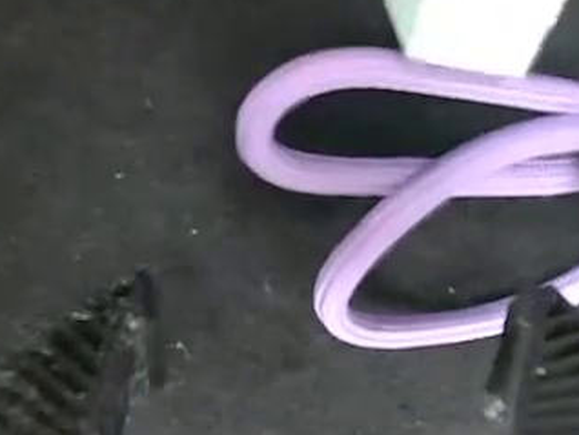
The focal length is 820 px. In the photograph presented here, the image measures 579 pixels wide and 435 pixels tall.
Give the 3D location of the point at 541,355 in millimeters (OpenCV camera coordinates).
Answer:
(32, 18, 110)

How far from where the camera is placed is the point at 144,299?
0.404ft

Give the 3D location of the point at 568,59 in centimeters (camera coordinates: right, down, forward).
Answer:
(4.2, -2.4, 12.8)

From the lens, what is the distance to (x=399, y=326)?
0.535 ft

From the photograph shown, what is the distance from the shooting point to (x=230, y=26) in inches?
4.74

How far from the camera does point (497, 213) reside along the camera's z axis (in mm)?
150

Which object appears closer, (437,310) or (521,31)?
(521,31)

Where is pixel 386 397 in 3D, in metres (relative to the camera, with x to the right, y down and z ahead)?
(0.021, 0.040, 0.186)

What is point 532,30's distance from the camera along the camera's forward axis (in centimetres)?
10.6

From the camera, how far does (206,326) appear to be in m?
0.17

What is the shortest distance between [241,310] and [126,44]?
6.3 centimetres

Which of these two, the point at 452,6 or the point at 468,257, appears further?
the point at 468,257

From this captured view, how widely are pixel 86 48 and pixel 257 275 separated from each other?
0.186ft

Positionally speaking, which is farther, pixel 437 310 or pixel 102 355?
pixel 437 310

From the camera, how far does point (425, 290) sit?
0.533ft

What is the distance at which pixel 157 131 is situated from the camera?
133 millimetres

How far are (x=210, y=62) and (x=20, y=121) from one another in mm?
33

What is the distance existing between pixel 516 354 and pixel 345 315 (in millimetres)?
44

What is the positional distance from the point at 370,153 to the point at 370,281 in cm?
3.2

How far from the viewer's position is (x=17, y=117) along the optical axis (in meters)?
0.13
